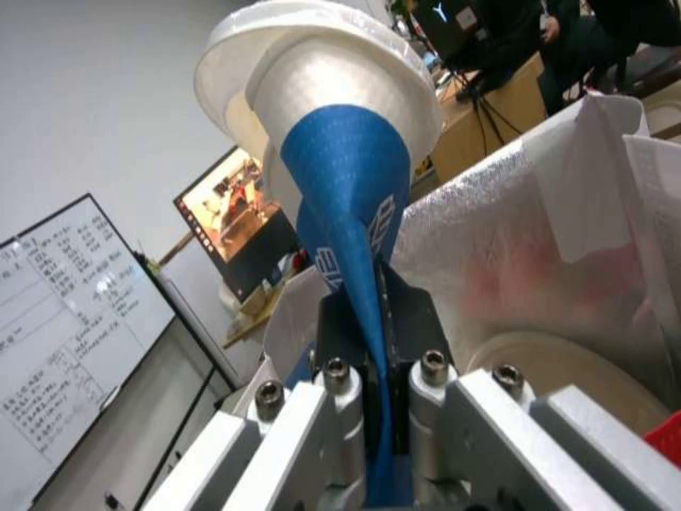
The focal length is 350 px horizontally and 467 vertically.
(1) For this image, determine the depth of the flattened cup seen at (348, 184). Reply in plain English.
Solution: The flattened cup seen at (348, 184) sits about 0.12 metres away.
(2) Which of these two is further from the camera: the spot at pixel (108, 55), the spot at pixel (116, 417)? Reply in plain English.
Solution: My answer is the spot at pixel (108, 55).
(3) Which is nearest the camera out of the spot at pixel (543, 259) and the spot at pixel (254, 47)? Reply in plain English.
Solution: The spot at pixel (254, 47), by the look of it.
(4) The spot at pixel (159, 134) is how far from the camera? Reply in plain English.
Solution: Somewhere near 3.05 metres.
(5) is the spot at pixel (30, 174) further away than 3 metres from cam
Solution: No.
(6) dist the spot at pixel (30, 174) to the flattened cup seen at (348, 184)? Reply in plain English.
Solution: I'd say 2.80 metres.
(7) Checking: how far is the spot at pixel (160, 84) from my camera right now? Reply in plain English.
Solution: The spot at pixel (160, 84) sits about 3.25 metres away.
